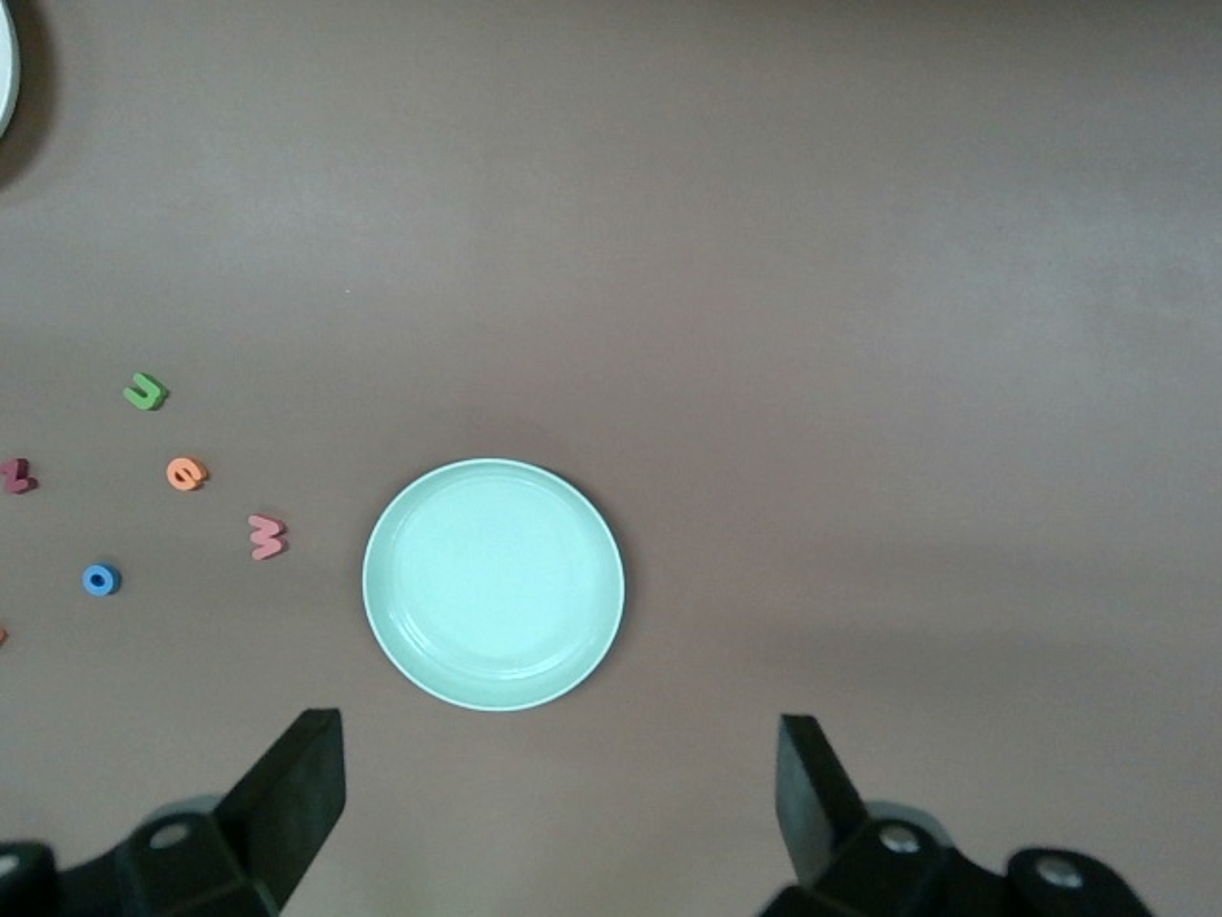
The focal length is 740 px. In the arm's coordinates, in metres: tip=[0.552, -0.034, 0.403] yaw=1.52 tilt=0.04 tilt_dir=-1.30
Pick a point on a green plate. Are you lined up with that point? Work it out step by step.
Green plate: pixel (495, 585)
Going straight down, the gripper lands at: (619, 470)
Gap right in the image ~ -0.099 m
Gap up in the image ~ -0.090 m
Image right, in the arm's axes = (cos(yaw), sin(yaw)) = (cos(1.52), sin(1.52)) = (0.051, 0.999)
Image up, in the arm's axes = (-sin(yaw), cos(yaw)) = (-0.999, 0.051)
Move = gap right * image right + gap up * image up = -0.099 * (0.051, 0.999) + (-0.090) * (-0.999, 0.051) = (0.085, -0.103) m
Goal = tip + move = (0.552, -0.034) + (0.085, -0.103) = (0.637, -0.137) m
Length of the move = sqrt(0.085**2 + (-0.103)**2) = 0.134 m
Lined up (within 0.02 m)? 0.134 >= 0.02, so no
